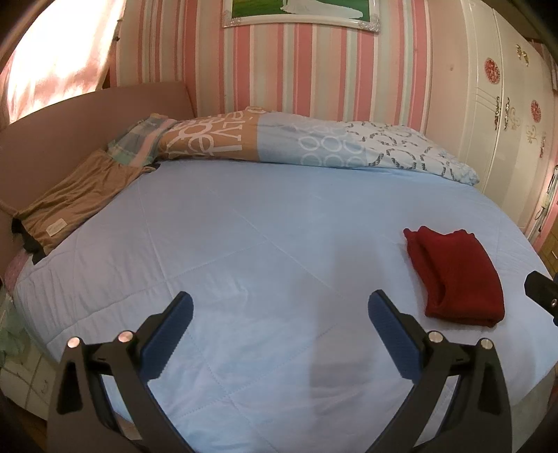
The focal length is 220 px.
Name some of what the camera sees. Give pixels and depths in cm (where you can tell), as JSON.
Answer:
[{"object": "rolled patterned duvet", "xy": [296, 143], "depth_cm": 90.0}, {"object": "plaid cloth", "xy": [140, 143], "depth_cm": 99.8}, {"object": "brown garment", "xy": [73, 202]}, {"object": "headboard", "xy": [70, 122]}, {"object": "light blue bed", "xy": [244, 244], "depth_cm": 47.4}, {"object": "folded dark red garment", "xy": [457, 275], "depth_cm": 29.2}]

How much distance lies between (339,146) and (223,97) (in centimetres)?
136.9

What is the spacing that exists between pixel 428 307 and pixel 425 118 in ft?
6.433

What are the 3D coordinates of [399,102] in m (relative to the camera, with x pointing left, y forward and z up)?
(-1.071, 1.442, 1.122)

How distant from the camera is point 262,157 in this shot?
0.939 meters

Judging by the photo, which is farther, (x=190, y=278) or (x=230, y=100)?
(x=230, y=100)

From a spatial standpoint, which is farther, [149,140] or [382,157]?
[149,140]

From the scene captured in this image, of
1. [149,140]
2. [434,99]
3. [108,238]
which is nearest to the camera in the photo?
[108,238]

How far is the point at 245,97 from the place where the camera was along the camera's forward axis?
1.634m

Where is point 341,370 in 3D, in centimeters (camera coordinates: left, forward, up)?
(-8.9, 24.7, -20.1)

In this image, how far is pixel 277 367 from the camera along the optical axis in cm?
25.5

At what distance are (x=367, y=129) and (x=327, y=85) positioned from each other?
0.780 m

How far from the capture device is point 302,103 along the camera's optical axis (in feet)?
5.288

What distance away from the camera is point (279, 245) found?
1.555 feet

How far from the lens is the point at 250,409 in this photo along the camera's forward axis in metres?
0.204

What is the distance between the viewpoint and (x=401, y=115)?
59.24 inches

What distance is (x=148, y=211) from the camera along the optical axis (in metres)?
0.599

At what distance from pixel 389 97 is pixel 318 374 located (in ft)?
6.633
